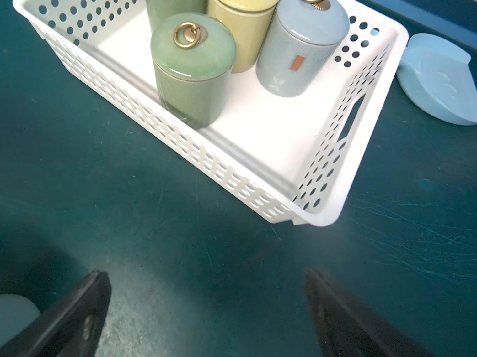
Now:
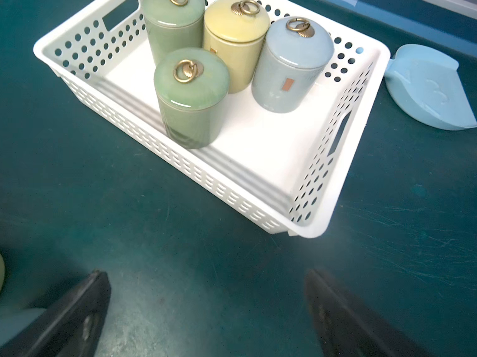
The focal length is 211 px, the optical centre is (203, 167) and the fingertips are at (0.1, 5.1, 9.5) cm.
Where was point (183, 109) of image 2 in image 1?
[182, 79]
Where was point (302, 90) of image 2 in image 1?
[310, 73]
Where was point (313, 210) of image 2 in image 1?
[322, 196]
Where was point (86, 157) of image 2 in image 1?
[72, 131]
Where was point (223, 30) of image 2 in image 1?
out of view
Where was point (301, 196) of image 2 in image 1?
[306, 184]
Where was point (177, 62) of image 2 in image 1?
[178, 25]
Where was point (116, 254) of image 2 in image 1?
[102, 238]
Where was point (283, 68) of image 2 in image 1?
[293, 43]
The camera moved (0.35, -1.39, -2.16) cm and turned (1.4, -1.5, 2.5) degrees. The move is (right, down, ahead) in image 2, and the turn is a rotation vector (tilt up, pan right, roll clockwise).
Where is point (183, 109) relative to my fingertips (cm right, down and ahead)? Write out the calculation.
Same point in image 1: (182, 79)
Lens distortion: small
Without the rotation = (182, 79) rotated by (-1.4, 1.5, -2.5) degrees = (184, 86)
Disparity in y = 86 - 109 = -23 px
Pixels from centre = 86 - 167 = -81 px
Depth = (focal length × move down - pixels from centre × move ahead) / disparity = (211 × (-1.39) - (-81) × (-2.16)) / (-23) = (-293.29 - 174.96) / (-23) = -468.25 / (-23) = 20.4 cm
Right of the camera ≈ -1.9 cm
Down from the camera ≈ -5.2 cm
From the fingertips = (right, down, depth) - fingertips = (-1.9, -5.2, 20.4) - (0.1, 5.1, 9.5) = (-2.0, -10.3, 10.9) cm
Between the fingers? no
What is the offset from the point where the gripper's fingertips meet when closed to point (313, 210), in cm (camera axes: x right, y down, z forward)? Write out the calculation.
Same point in image 1: (322, 196)
Lens distortion: small
Without the rotation = (322, 196) rotated by (-1.4, 1.5, -2.5) degrees = (331, 196)
Disparity in x = 331 - 313 = 18 px
Pixels from centre = 331 - 203 = 128 px
Depth = (focal length × move right - pixels from centre × move ahead) / disparity = (211 × 0.35 - 128 × (-2.16)) / 18 = (73.85 - (-276.48)) / 18 = 350.33 / 18 = 19.5 cm
Right of the camera ≈ 10.2 cm
Down from the camera ≈ 3.7 cm
From the fingertips = (right, down, depth) - fingertips = (10.2, 3.7, 19.5) - (0.1, 5.1, 9.5) = (10.1, -1.4, 10.0) cm
Between the fingers? no
